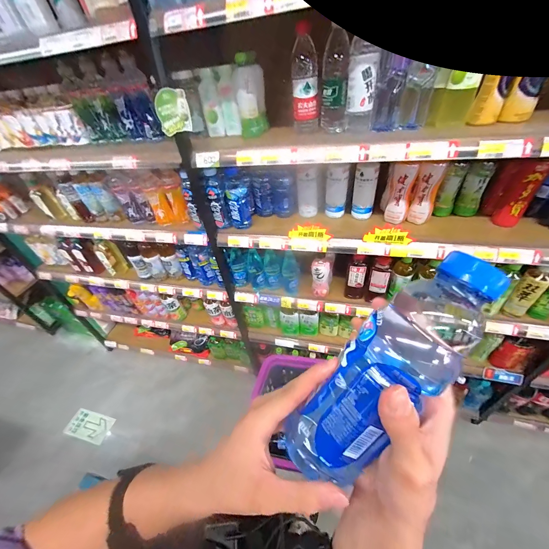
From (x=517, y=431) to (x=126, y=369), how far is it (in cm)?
236.1

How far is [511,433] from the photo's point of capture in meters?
1.271

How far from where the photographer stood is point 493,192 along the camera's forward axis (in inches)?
28.68

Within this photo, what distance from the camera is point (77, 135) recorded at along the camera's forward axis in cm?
87.3

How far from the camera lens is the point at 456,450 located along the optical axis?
4.392 ft

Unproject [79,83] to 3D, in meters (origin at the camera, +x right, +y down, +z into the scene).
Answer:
(-0.587, -0.576, 0.756)

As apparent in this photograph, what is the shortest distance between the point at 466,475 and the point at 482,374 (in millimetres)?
620

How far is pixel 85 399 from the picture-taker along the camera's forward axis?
1734 mm

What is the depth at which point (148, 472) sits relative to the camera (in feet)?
0.888

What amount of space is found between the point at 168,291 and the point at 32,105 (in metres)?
0.804

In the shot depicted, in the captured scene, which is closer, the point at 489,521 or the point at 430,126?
the point at 430,126

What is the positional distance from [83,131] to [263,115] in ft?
2.083

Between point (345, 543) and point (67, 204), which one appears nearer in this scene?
point (345, 543)

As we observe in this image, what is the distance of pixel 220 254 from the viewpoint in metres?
1.000

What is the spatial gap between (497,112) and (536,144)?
0.403 ft

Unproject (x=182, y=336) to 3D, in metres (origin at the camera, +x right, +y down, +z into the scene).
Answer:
(-0.639, 0.434, 1.747)

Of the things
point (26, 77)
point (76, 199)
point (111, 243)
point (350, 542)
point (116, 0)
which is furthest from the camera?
point (111, 243)

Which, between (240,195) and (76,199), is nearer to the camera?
(240,195)

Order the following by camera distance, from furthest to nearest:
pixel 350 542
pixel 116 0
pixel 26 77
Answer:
1. pixel 26 77
2. pixel 116 0
3. pixel 350 542

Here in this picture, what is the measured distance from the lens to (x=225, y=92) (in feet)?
2.258

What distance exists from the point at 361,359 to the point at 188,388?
182.1 centimetres

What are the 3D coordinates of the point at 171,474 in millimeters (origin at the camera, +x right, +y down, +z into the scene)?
(-108, 209, 264)

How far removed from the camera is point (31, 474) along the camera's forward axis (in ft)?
4.614
